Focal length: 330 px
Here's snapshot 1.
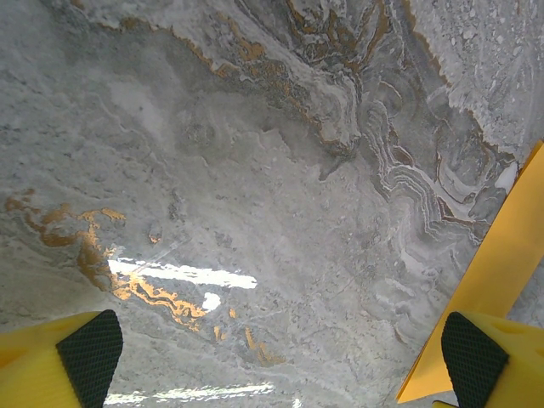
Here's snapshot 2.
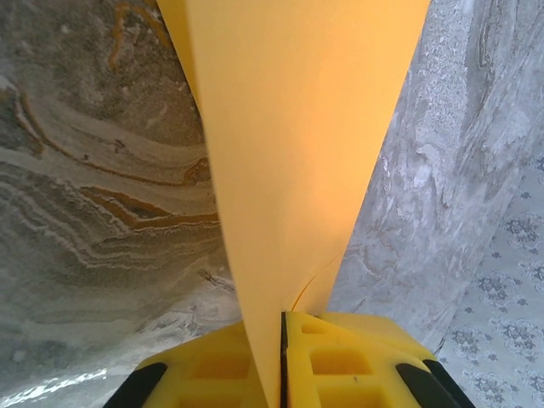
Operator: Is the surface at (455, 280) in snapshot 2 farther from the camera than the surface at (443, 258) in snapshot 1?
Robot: Yep.
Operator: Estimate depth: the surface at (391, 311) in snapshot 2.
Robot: 27.6 centimetres.
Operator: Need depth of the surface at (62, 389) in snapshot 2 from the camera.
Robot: 8.2 centimetres.
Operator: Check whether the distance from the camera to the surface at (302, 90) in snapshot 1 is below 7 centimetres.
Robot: Nope.
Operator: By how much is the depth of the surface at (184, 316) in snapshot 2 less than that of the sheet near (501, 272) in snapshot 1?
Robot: 13.1 centimetres.
